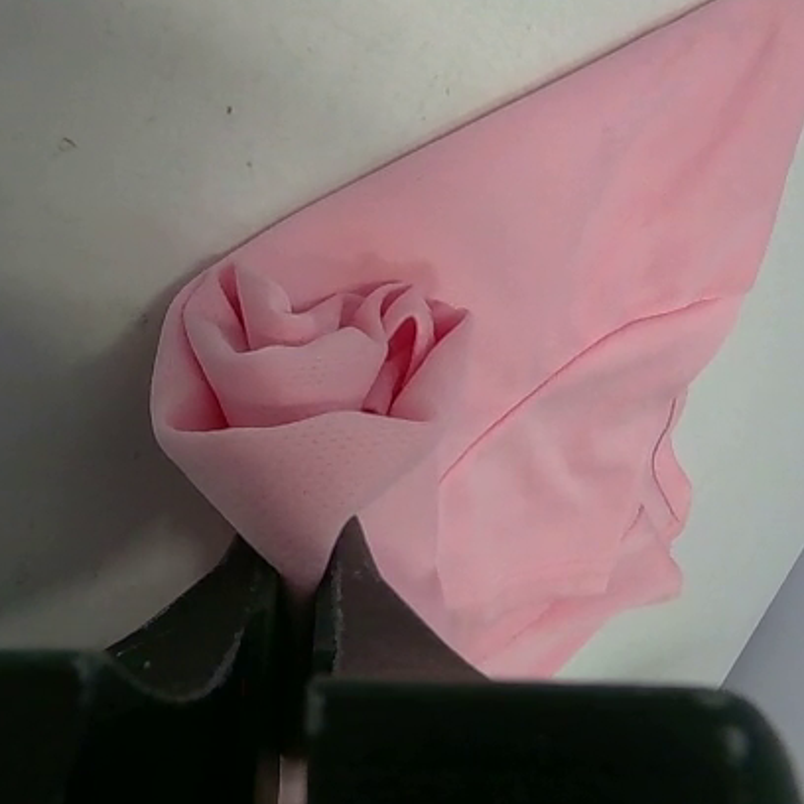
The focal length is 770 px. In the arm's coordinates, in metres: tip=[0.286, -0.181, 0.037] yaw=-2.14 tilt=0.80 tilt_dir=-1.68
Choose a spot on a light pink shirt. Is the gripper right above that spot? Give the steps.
Light pink shirt: at (584, 290)
Spot straight below the gripper: (227, 461)
Gap right in the image ≈ 0.114 m
Gap up in the image ≈ 0.013 m
Image right, in the arm's axes = (cos(yaw), sin(yaw)) = (cos(-2.14), sin(-2.14)) = (-0.539, -0.842)
Image up, in the arm's axes = (-sin(yaw), cos(yaw)) = (0.842, -0.539)
Move = gap right × image right + gap up × image up = 0.114 × (-0.539, -0.842) + 0.013 × (0.842, -0.539) = (-0.051, -0.103) m
Goal = tip + move = (0.286, -0.181) + (-0.051, -0.103) = (0.235, -0.284) m
Length of the move = √((-0.051)² + (-0.103)²) = 0.115 m
Lined up (within 0.02 m)? 0.115 ≥ 0.02, so no
